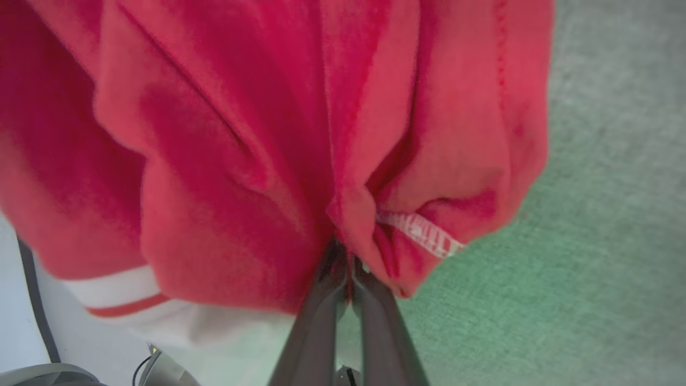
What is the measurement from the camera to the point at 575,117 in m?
0.062

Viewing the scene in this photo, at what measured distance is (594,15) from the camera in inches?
2.09

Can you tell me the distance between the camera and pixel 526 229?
78 millimetres

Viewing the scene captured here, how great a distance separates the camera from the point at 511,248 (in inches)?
3.24

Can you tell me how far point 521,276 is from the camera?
0.084m

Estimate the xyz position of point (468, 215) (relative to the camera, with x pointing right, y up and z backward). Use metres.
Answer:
(0.035, -0.006, -0.074)

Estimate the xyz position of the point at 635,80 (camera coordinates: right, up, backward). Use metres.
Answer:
(0.064, 0.024, -0.055)

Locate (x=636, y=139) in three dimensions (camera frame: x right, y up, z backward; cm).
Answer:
(6.9, 1.2, -5.9)

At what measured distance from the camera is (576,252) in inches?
2.94

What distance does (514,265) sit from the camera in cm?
8.4

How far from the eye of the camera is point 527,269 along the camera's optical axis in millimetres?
83

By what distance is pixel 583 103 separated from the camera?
60 millimetres
